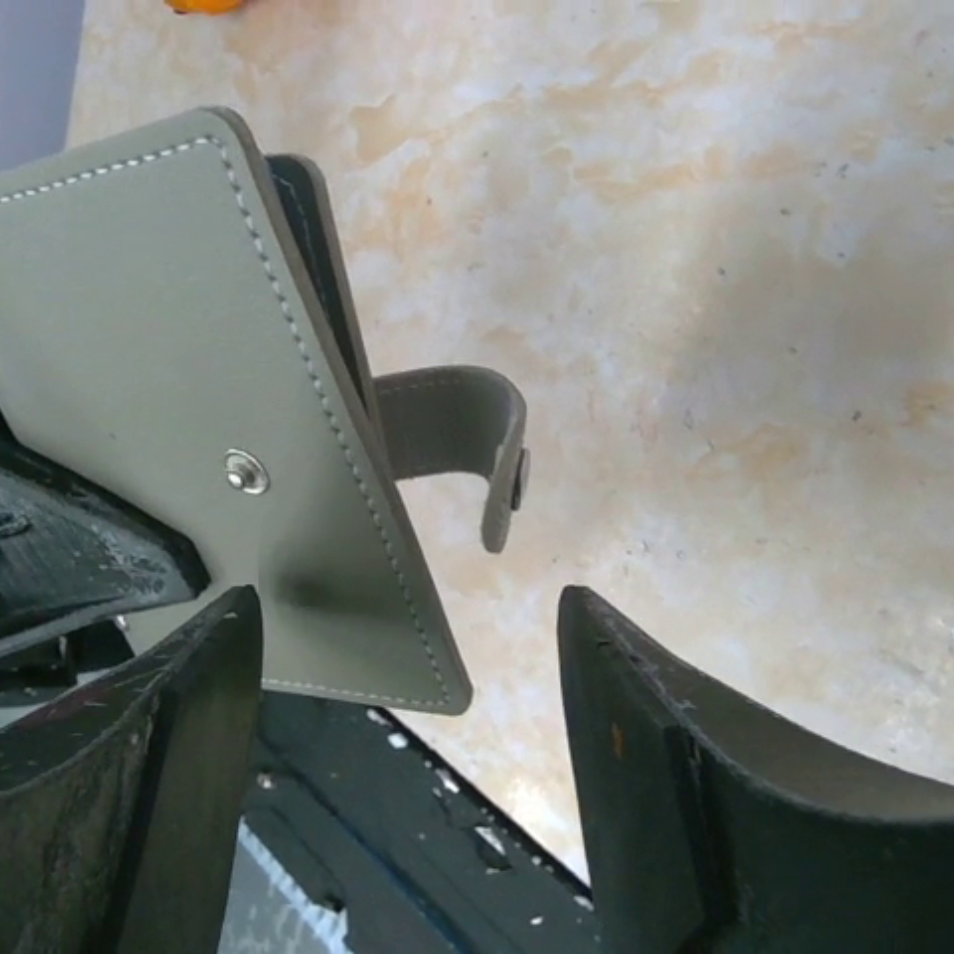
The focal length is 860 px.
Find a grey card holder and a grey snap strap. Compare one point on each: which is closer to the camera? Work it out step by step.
Grey card holder: pixel (138, 267), depth ~ 12.2 cm
Grey snap strap: pixel (454, 408), depth ~ 16.2 cm
Depths: 12.2 < 16.2
Closer to the camera: grey card holder
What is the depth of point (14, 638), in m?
0.17
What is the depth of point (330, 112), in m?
0.41
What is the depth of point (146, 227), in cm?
11.7
